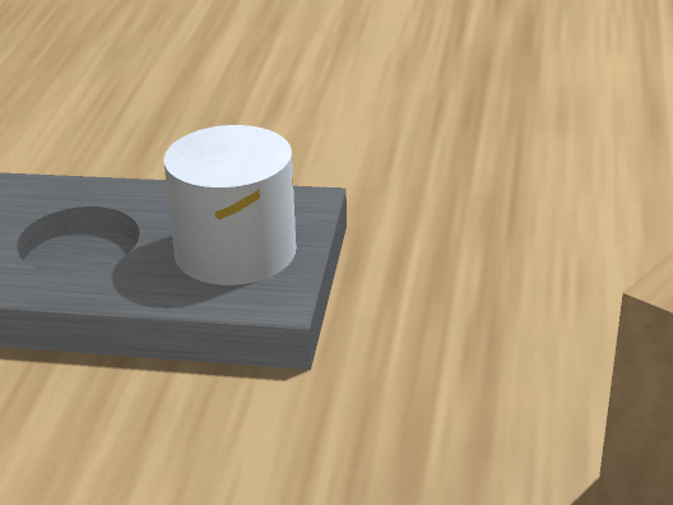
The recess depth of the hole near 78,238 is 0.6 centimeters.
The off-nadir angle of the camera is 57 degrees.
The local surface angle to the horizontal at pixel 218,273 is 90 degrees.
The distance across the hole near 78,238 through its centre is 2.7 centimeters.
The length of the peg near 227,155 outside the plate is 2.3 centimeters.
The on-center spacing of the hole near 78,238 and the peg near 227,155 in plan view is 3.6 centimeters.
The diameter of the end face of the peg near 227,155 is 2.6 centimeters.
